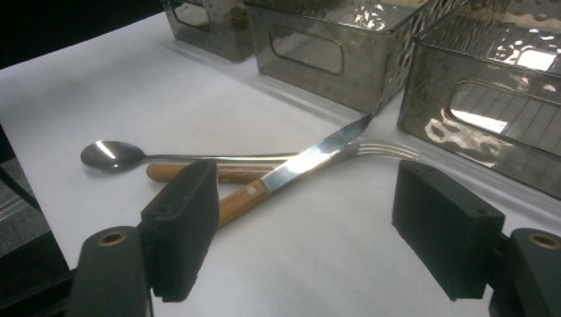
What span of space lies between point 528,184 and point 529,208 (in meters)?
0.016

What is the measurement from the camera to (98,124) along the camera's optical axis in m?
0.291

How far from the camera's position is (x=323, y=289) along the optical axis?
159 mm

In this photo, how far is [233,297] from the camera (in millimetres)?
161

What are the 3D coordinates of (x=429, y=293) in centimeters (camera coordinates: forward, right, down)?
(15.3, 8.0, 7.3)

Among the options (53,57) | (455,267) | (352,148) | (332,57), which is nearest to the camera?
(455,267)

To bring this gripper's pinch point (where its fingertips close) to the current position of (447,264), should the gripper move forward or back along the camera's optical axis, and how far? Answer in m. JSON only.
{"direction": "back", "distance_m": 0.038}

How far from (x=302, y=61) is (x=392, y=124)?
10.0 centimetres

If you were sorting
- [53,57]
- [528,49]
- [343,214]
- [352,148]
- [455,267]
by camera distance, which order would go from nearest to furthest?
[455,267] → [343,214] → [352,148] → [528,49] → [53,57]

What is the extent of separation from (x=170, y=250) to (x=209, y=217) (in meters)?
0.022

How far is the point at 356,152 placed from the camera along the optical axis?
0.723 feet

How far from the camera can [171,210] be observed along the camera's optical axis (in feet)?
0.221

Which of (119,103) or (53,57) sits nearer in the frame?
(119,103)

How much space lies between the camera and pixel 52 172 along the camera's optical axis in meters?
0.248

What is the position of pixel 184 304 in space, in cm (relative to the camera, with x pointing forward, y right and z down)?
(16.1, -5.4, 8.2)

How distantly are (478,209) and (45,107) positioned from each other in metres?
0.412

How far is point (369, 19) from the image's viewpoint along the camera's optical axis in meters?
0.401

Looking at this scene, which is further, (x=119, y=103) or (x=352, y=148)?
(x=119, y=103)

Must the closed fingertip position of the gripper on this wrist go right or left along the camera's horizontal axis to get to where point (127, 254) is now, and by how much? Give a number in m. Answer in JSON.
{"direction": "left", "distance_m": 0.040}

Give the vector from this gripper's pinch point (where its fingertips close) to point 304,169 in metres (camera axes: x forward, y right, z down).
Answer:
(0.092, 0.009, 0.001)

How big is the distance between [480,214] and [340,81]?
20.3 cm

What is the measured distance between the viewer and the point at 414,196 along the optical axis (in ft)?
0.288

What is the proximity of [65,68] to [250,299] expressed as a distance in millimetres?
413

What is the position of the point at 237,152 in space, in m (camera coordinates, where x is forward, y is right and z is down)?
(0.243, -0.036, -0.005)

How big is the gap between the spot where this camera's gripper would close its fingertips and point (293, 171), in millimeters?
91

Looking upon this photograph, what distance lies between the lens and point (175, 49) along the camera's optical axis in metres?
0.398

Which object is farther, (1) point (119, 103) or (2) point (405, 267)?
(1) point (119, 103)
